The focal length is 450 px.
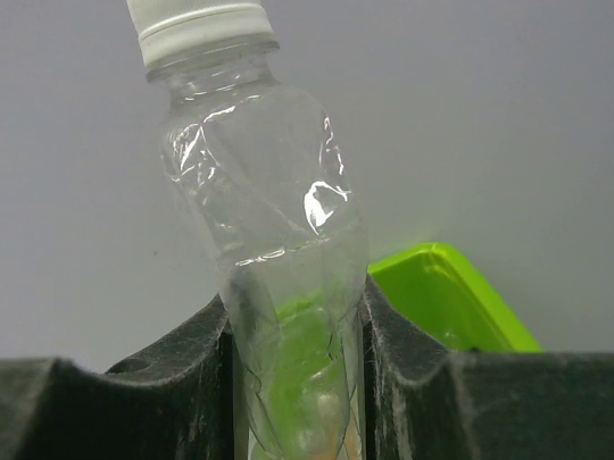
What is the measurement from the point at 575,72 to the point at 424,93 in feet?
0.502

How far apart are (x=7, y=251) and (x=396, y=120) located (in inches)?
18.24

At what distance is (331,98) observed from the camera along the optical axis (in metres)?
0.450

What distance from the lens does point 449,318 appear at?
509 millimetres

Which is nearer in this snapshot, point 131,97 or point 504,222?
point 131,97

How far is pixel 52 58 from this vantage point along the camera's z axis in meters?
0.441

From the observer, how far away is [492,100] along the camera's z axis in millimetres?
444

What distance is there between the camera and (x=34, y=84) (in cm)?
45.0

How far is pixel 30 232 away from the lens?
51.5 cm

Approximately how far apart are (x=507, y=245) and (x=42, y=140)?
1.715 feet

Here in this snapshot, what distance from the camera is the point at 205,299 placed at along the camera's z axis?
21.67 inches

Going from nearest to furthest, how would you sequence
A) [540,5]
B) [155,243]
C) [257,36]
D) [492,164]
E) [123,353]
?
[257,36], [540,5], [492,164], [155,243], [123,353]

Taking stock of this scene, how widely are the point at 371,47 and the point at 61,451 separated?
445mm

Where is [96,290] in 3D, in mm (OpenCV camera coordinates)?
(-253, 72, 547)

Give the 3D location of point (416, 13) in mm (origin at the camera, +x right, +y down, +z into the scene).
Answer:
(105, -209, 418)

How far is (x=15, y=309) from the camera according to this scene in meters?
0.562

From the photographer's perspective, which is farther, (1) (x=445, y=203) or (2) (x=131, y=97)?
(1) (x=445, y=203)

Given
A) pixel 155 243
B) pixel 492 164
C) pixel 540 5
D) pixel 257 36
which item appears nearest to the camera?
pixel 257 36

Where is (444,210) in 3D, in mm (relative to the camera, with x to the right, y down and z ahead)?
(155, -22, 495)

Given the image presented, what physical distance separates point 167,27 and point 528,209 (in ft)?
1.574

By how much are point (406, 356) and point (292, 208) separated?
1.88 inches

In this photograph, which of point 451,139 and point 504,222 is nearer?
point 451,139

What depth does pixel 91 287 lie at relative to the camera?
0.546 meters
